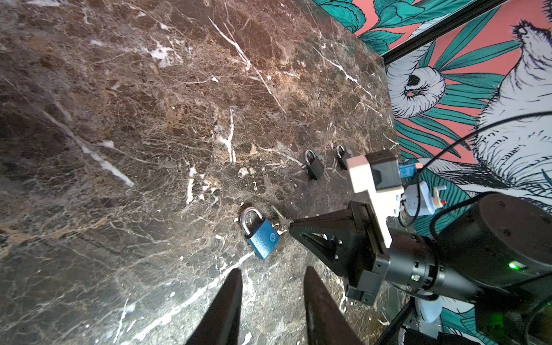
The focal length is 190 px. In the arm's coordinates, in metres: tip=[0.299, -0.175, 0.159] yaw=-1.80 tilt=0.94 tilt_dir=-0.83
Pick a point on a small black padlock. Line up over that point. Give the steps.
Small black padlock: pixel (314, 165)
Spot straight below the gripper: (183, 247)
Gap right in the image ≈ 0.204 m
Gap up in the image ≈ 0.113 m
Image right, in the arm's axes = (cos(yaw), sin(yaw)) = (cos(-1.80), sin(-1.80)) = (-0.227, -0.974)
Image up, in the arm's axes = (-sin(yaw), cos(yaw)) = (0.974, -0.227)
Move = gap right × image right + gap up × image up = 0.204 × (-0.227, -0.974) + 0.113 × (0.974, -0.227) = (0.064, -0.224) m
New position = tip + move = (0.299, -0.175) + (0.064, -0.224) = (0.363, -0.399) m
Distance to move = √(0.064² + (-0.224)²) = 0.233 m
Lined up before the move (within 0.02 m)? 0.233 ≥ 0.02, so no
